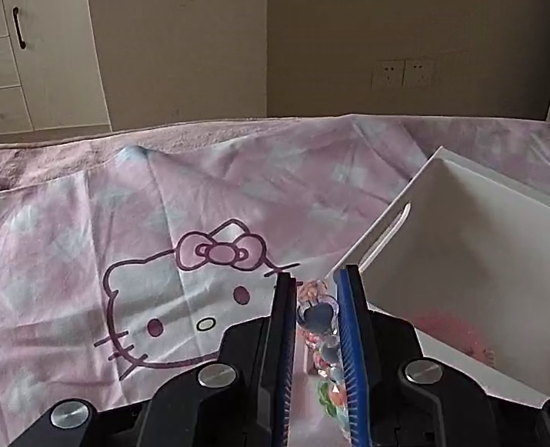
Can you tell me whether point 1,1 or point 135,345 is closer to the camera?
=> point 135,345
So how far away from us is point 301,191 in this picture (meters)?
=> about 0.460 metres
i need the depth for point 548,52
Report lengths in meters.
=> about 1.141 metres
